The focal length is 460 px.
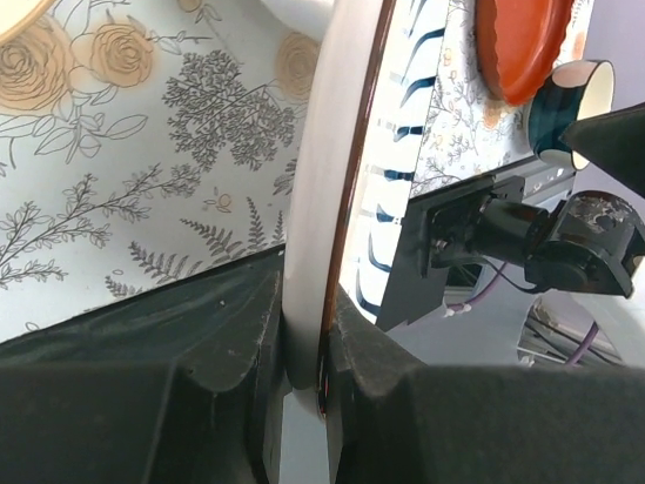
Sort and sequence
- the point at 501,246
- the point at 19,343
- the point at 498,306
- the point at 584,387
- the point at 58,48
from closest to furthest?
1. the point at 584,387
2. the point at 58,48
3. the point at 19,343
4. the point at 501,246
5. the point at 498,306

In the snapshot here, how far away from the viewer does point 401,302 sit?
0.432 m

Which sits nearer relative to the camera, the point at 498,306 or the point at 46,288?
the point at 46,288

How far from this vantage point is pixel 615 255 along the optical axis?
384 millimetres

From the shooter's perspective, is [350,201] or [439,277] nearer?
[350,201]

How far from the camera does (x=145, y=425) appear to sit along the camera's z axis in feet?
0.103

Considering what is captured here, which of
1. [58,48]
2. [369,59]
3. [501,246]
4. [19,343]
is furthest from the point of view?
[501,246]

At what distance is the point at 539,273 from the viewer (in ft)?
1.383

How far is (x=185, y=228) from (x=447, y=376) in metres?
0.224

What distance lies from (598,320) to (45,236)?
45.5cm

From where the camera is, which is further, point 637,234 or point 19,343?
point 637,234

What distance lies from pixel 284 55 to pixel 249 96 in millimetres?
33

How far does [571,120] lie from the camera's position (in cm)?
44.9

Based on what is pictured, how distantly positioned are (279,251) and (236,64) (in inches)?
4.65

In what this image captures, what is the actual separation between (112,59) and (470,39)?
0.306 metres

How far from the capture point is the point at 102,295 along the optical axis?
0.219 meters

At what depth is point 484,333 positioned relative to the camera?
2.028 feet

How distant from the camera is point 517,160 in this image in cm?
53.0

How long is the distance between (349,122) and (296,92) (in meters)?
0.197

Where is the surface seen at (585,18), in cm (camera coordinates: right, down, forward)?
(32.1, -27.3, 56.0)

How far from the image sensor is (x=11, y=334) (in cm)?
19.4

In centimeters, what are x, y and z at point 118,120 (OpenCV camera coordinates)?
(-9.1, -5.4, 20.0)

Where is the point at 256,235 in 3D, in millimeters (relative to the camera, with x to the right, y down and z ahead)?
(-40, -4, 280)
